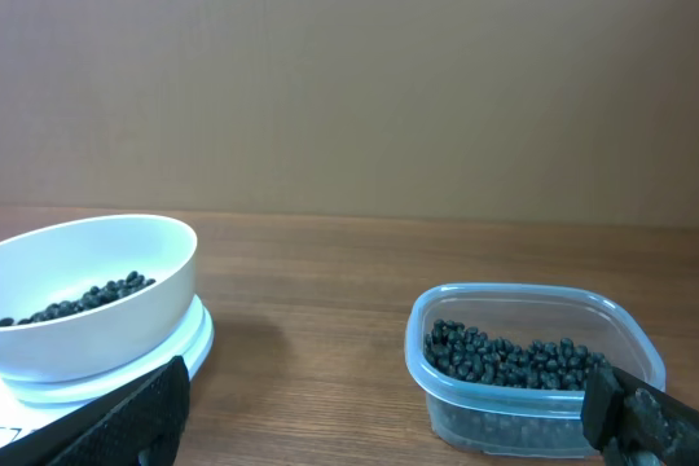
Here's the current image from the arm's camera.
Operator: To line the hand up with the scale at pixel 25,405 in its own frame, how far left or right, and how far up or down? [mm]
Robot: left: 254; down: 157
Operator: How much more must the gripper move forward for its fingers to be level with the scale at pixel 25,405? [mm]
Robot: 137
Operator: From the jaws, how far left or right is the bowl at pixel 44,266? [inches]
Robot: left: 11.8
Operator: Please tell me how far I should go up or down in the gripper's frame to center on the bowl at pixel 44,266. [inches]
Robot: down: 4.0
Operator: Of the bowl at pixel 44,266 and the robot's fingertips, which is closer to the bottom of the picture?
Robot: the robot's fingertips
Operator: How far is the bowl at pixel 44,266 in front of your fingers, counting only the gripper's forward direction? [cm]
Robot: 23.6
